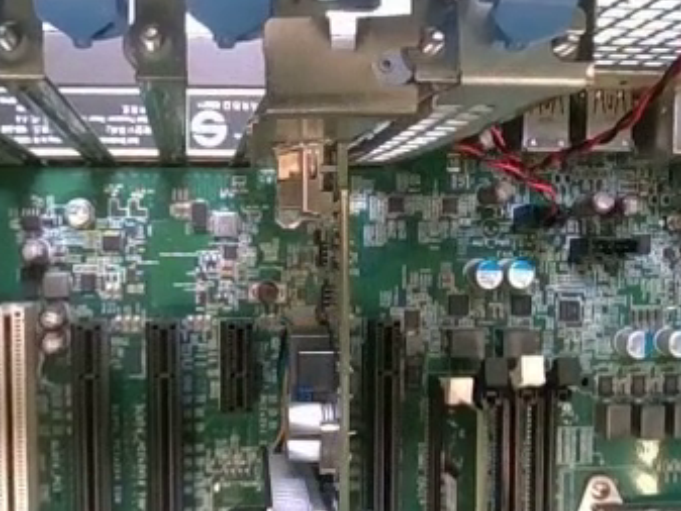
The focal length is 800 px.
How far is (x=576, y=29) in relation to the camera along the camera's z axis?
12.4 centimetres

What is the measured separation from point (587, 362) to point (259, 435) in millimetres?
99

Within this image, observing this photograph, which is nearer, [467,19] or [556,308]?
[467,19]

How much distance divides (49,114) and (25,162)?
0.07m

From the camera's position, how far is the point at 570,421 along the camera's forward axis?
24.1 centimetres

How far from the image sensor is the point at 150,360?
0.694ft

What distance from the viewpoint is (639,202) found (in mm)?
232

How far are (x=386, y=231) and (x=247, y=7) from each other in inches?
5.17

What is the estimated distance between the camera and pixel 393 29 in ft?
0.40

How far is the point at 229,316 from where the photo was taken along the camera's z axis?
22.2 cm

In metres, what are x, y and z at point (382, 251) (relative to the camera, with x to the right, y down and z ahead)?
(0.011, -0.001, 0.231)

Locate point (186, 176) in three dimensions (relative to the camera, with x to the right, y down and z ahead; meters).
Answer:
(-0.043, -0.022, 0.220)

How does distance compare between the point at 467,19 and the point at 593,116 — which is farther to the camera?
the point at 593,116

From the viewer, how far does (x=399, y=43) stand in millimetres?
121

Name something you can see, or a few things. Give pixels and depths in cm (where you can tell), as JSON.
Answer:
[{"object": "gpu", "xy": [340, 402]}, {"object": "green motherboard", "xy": [611, 259], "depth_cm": 24.3}]

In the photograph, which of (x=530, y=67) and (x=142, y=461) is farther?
(x=142, y=461)

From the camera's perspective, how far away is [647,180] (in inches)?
9.64

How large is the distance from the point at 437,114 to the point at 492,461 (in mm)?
126
